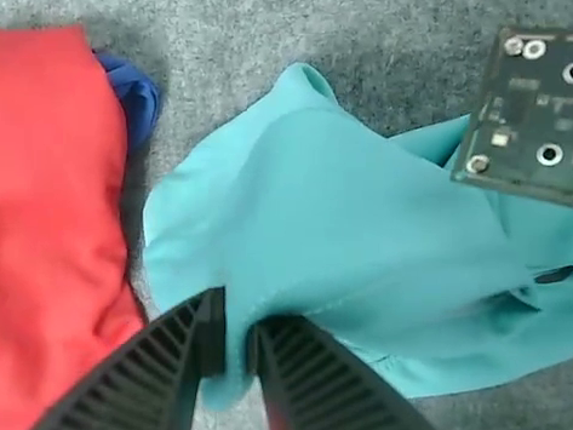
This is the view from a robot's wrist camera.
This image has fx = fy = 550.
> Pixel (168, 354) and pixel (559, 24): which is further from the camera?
pixel (559, 24)
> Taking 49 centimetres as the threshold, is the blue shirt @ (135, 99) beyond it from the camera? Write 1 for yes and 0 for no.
0
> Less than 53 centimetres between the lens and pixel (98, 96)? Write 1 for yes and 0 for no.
1
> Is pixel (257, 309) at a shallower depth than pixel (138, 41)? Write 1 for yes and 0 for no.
1
